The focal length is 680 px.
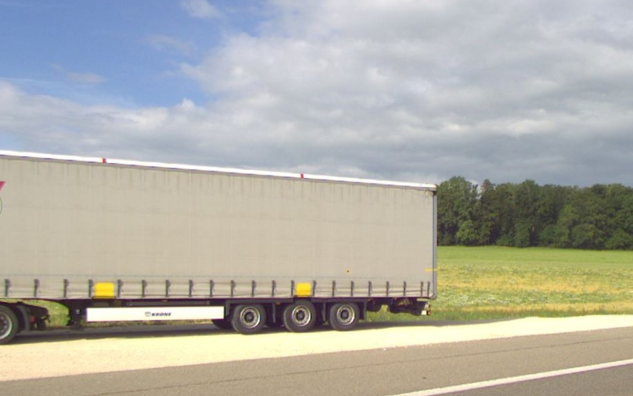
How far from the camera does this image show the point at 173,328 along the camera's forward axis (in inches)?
780

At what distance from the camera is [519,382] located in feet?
30.3

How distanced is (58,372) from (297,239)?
8276 mm

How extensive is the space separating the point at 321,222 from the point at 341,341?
372 centimetres

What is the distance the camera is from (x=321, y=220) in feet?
59.3

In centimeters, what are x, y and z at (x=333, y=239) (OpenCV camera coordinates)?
(47, 108, 1814)

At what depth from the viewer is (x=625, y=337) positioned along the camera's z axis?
15.9 metres

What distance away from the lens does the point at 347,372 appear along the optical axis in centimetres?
1003

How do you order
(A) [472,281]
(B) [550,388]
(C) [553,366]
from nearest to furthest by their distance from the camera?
(B) [550,388] < (C) [553,366] < (A) [472,281]

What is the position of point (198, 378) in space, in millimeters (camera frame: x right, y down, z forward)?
(-1665, 2454, 9471)

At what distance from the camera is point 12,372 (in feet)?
33.9

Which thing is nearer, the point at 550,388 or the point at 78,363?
the point at 550,388

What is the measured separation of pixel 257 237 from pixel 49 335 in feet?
18.2

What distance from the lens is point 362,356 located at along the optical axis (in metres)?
12.2

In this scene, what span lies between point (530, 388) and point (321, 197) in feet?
33.1

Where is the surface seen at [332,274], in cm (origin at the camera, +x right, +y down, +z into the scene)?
(46, 195, 1803)

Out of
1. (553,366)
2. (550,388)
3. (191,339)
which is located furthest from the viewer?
(191,339)

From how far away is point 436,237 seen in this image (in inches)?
766

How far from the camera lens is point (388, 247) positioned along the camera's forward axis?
61.7 feet

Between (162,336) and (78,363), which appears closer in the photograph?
(78,363)

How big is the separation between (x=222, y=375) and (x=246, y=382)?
67 cm

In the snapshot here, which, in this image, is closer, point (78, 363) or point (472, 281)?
point (78, 363)

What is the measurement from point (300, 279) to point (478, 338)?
4.79 metres
